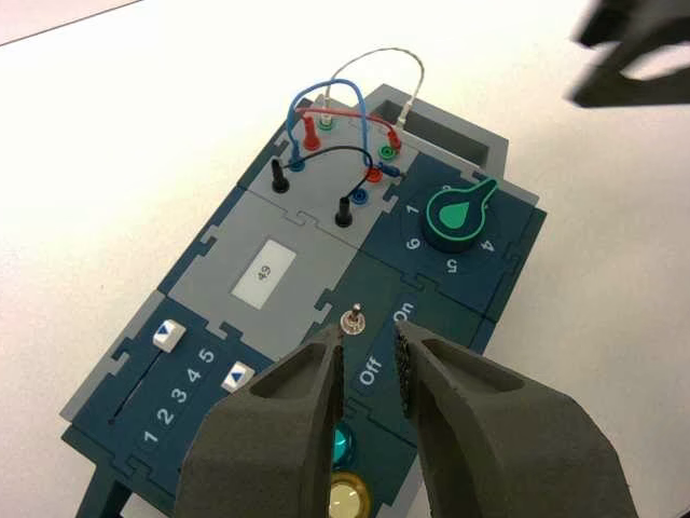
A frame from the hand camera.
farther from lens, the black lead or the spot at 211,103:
spot at 211,103
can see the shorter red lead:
Yes
